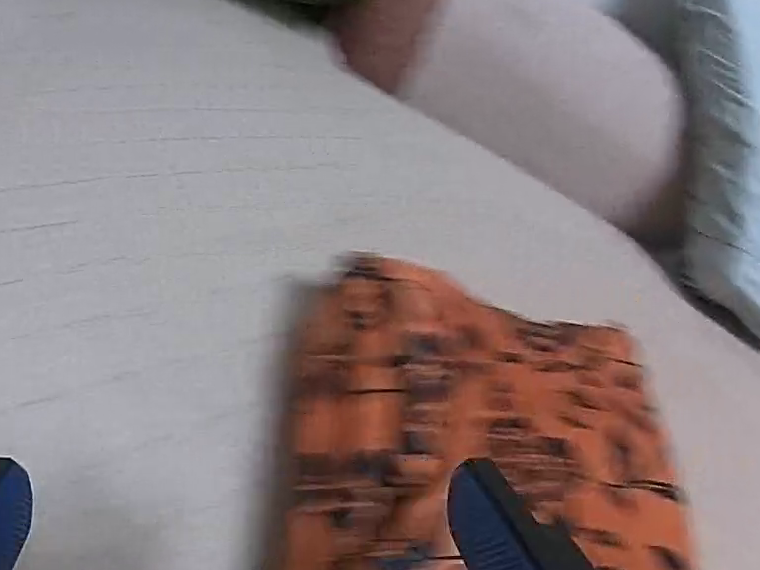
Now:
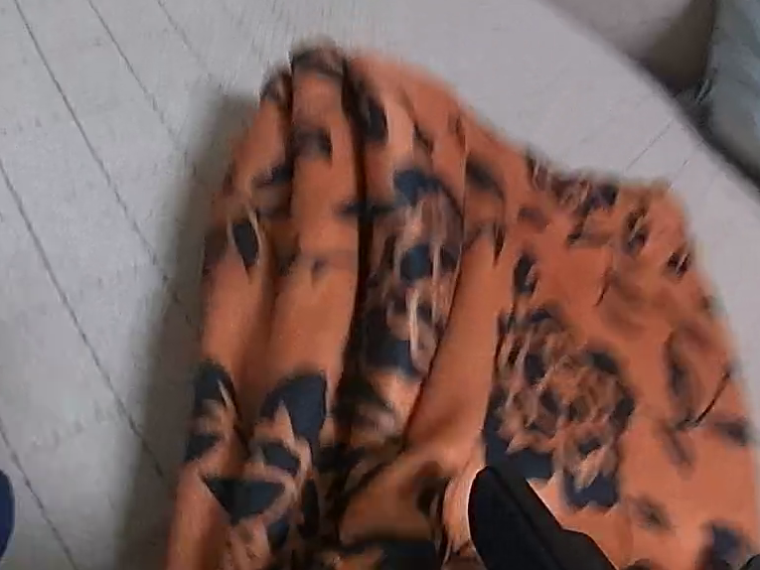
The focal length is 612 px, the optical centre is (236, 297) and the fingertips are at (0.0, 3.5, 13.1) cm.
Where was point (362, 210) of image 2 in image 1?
[392, 361]
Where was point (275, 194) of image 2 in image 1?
[344, 356]
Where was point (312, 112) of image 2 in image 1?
[360, 303]
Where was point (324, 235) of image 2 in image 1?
[368, 377]
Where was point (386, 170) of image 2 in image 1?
[407, 335]
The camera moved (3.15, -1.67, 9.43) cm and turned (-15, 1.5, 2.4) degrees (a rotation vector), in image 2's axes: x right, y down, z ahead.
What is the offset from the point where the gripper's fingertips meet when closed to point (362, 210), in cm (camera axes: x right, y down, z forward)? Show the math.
In image 1: (392, 361)
Lens distortion: too large to triangulate
Depth by eye ≈ 17.8 cm
Right of the camera = (x - centre x) × depth / focal length = (362 - 236) × 17.8 / 612 = 3.7 cm
Down from the camera = (y - centre y) × depth / focal length = (210 - 297) × 17.8 / 612 = -2.5 cm
From the fingertips = (right, down, depth) - fingertips = (3.7, -2.5, 17.8) - (0.0, 3.5, 13.1) = (3.7, -6.0, 4.7) cm
Between the fingers? no
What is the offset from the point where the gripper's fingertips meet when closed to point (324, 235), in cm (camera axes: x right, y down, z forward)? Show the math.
In image 1: (368, 377)
Lens distortion: too large to triangulate
Depth by eye ≈ 17.1 cm
Right of the camera = (x - centre x) × depth / focal length = (324 - 236) × 17.1 / 612 = 2.5 cm
Down from the camera = (y - centre y) × depth / focal length = (235 - 297) × 17.1 / 612 = -1.7 cm
From the fingertips = (right, down, depth) - fingertips = (2.5, -1.7, 17.1) - (0.0, 3.5, 13.1) = (2.5, -5.2, 4.0) cm
Between the fingers? no
